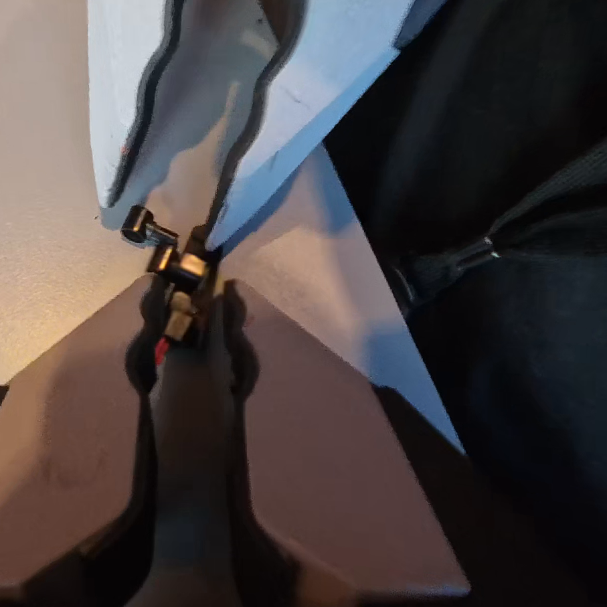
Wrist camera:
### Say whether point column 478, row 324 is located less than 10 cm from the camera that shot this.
no

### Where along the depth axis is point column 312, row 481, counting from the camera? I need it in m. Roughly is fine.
0.08 m, roughly.

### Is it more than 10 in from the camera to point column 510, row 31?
no

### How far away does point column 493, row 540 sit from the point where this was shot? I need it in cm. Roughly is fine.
Its depth is about 7 cm.

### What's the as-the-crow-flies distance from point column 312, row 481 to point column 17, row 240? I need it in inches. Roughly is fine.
Close to 4 in.

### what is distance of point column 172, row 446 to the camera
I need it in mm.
Close to 139 mm.

